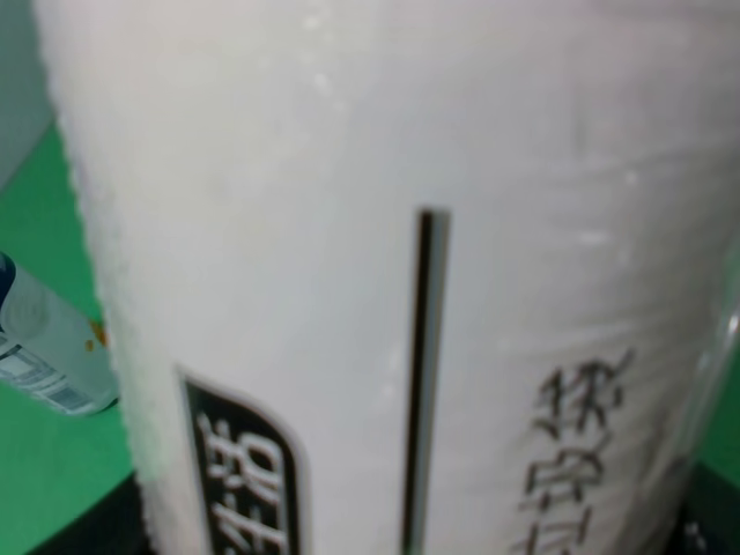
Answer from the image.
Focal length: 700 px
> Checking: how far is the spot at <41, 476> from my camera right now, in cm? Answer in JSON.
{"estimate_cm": 36.8}
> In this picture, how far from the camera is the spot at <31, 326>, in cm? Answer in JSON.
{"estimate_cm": 34.0}
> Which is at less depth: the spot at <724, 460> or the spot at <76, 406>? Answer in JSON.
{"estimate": "spot at <724, 460>"}
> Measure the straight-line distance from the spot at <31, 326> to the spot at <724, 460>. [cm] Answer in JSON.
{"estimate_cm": 31.7}
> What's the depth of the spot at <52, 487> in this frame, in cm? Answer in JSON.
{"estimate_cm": 36.4}
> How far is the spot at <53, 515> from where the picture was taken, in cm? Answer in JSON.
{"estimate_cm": 35.5}
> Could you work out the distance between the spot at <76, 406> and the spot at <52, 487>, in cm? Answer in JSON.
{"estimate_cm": 4.2}
